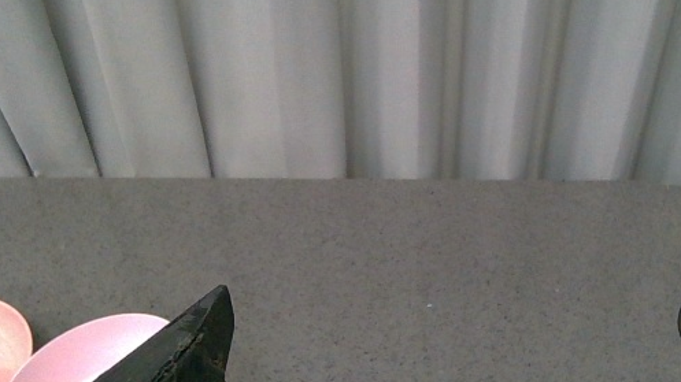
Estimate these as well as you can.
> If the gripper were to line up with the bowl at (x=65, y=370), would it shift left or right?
Left
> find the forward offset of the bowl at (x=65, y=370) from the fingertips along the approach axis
7.8 in
